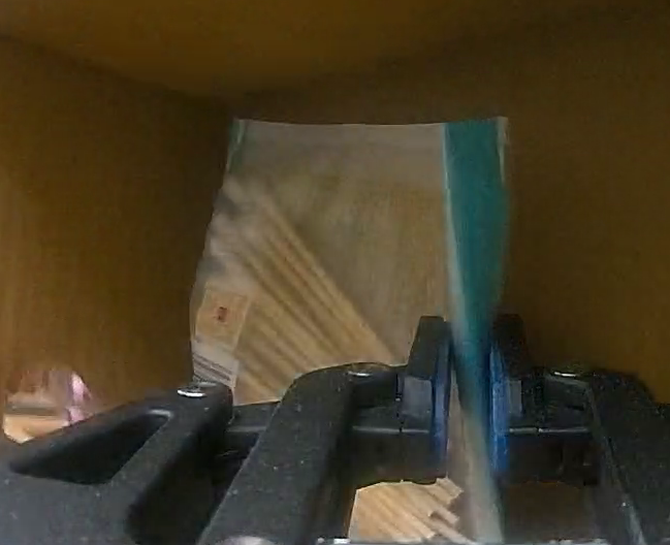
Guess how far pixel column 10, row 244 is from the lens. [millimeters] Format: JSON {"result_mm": 165}
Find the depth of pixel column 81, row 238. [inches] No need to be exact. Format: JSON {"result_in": 7}
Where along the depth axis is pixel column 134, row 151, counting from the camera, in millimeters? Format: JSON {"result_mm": 191}
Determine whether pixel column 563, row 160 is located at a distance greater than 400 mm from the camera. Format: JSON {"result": false}
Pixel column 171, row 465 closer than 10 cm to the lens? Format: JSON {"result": true}
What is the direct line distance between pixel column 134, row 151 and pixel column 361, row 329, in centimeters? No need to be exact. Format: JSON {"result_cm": 8}
